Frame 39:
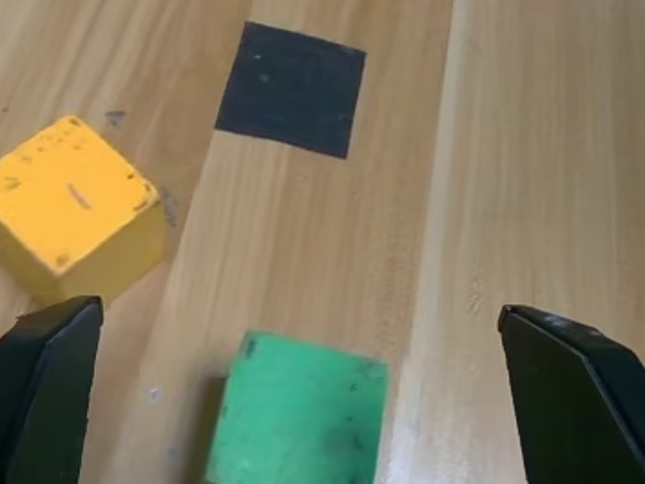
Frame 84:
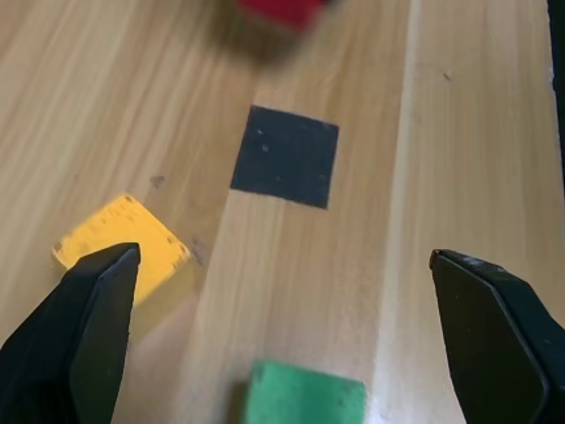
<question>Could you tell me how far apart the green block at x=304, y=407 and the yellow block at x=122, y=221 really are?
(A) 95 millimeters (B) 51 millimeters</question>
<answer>A</answer>
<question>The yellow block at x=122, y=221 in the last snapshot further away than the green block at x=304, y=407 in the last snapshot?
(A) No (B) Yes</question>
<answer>B</answer>
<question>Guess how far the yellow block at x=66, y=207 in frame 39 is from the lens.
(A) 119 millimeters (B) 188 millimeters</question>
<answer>B</answer>
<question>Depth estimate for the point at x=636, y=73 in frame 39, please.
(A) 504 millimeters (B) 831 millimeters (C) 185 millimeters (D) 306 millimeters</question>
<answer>D</answer>
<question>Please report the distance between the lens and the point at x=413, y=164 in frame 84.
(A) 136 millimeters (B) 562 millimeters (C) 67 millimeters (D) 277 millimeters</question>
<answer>D</answer>
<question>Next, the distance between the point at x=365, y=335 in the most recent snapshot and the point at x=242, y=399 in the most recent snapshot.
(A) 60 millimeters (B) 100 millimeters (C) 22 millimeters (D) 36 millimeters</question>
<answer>A</answer>
